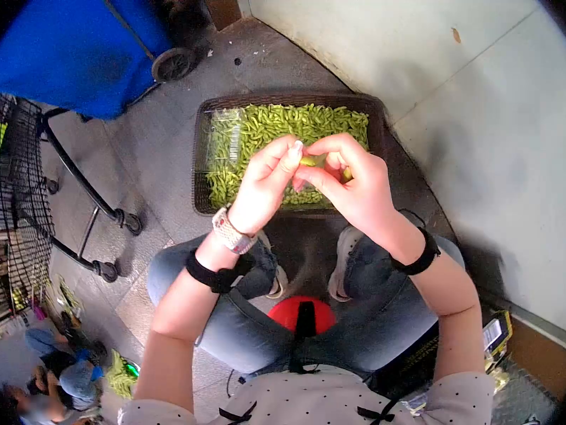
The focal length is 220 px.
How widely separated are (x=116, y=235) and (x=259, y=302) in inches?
29.31

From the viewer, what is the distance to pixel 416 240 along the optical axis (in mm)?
208

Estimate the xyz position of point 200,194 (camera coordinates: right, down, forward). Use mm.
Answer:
(-271, -61, 677)

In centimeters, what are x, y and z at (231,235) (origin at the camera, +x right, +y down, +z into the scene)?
(-5.6, 2.4, 22.9)

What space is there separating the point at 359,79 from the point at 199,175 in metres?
0.648

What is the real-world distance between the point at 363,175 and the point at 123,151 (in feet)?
3.398

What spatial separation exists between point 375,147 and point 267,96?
0.427m

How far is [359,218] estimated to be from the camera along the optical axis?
0.680 ft

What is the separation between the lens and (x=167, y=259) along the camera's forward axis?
0.977 ft

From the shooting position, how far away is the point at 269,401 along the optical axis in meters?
0.186

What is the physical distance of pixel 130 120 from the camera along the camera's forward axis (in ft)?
2.503

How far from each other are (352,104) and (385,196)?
0.634 meters

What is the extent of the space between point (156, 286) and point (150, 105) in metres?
0.854

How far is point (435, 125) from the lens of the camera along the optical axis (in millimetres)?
506

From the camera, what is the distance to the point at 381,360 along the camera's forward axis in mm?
381

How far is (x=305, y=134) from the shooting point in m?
0.694

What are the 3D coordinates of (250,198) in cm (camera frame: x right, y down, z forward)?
(-3.2, -1.4, 21.2)

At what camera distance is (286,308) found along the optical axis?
0.713 m
